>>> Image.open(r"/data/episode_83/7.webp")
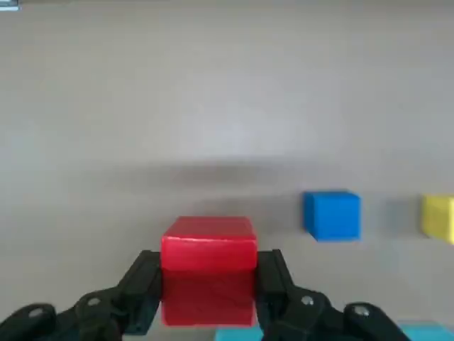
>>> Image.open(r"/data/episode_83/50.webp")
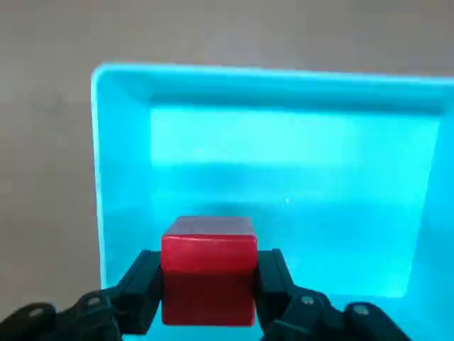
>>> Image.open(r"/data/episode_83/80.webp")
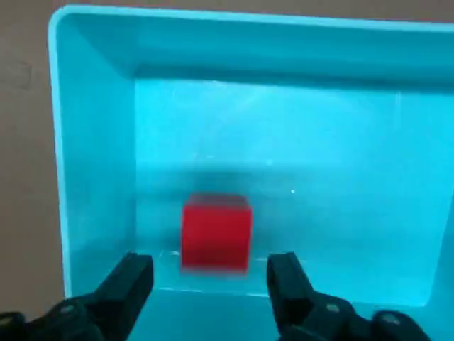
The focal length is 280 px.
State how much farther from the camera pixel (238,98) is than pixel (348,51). ~0.065 m
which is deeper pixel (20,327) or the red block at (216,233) the red block at (216,233)
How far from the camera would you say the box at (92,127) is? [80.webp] ~0.187 m
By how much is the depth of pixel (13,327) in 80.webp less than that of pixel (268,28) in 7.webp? 0.242 m
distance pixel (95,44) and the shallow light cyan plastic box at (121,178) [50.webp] ~0.144 m
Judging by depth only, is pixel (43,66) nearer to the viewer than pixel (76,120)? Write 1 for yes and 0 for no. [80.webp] 0
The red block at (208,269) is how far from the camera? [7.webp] ~0.125 m
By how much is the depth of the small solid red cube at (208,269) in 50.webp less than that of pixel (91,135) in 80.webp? 0.064 m
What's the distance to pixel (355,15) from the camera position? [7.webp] ~0.325 m
